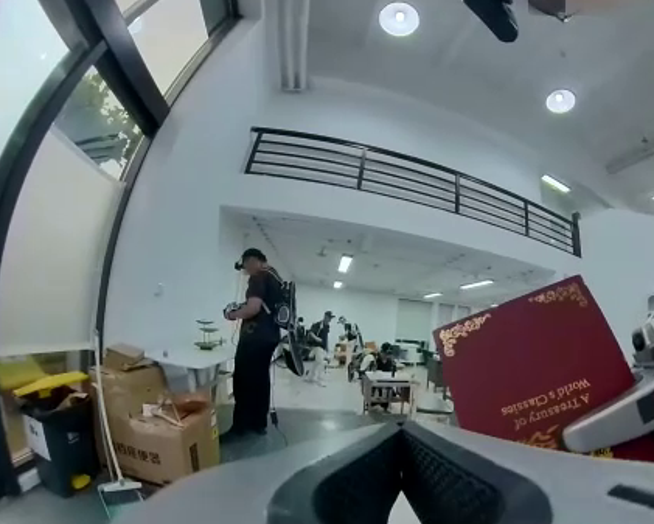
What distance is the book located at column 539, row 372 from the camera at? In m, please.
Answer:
0.138 m
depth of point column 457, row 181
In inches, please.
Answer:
135.7 in
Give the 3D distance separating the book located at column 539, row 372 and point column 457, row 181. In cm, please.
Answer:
408.1 cm
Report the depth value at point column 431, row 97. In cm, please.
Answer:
376.6 cm
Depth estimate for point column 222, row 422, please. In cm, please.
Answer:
219.1 cm
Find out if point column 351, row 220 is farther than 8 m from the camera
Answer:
no
